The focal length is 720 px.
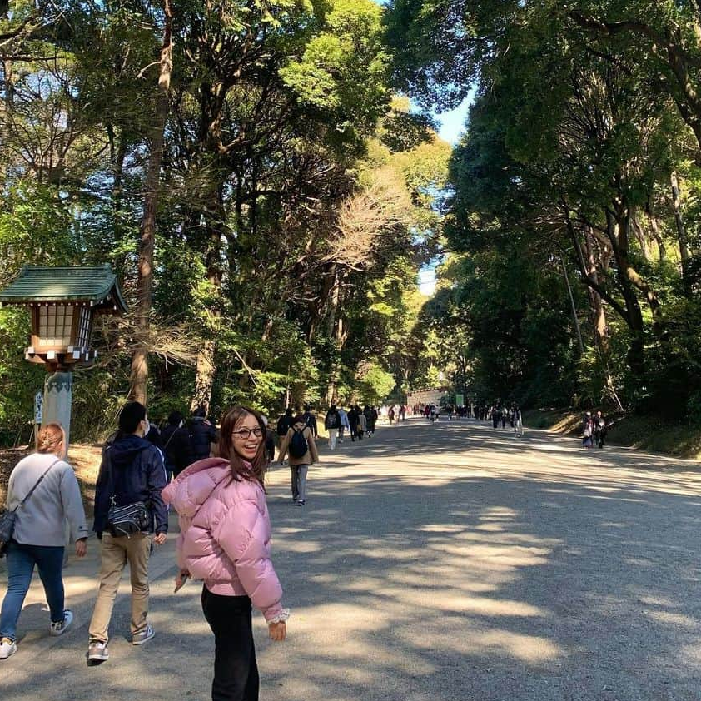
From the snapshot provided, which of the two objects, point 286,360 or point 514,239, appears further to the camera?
point 514,239

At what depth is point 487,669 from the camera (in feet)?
14.8

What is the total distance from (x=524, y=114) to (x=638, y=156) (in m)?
6.99

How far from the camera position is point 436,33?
2030cm

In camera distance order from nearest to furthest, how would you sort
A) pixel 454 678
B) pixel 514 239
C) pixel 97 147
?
pixel 454 678 → pixel 97 147 → pixel 514 239

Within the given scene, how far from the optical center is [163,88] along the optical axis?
56.4ft

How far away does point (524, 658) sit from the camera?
467 centimetres

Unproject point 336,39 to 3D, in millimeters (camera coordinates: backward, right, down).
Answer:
(-22120, -424, -9563)

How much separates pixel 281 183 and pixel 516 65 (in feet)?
32.4

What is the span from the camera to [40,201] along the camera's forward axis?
12.9 meters

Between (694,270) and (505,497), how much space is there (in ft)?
59.5

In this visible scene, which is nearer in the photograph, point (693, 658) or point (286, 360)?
point (693, 658)

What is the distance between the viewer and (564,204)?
1141 inches

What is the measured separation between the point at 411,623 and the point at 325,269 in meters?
26.1

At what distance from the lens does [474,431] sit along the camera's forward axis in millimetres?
41902

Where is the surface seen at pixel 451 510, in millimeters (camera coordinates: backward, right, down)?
(-11054, 1561, 2474)

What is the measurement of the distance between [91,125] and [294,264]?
12.0 meters

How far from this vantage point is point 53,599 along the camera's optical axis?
5495 millimetres

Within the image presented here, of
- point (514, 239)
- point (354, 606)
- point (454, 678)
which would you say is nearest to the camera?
point (454, 678)

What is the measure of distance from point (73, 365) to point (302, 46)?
14.7 meters

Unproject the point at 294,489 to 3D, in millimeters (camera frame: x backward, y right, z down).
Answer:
(-12206, -958, 2376)

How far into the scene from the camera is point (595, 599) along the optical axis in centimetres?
599
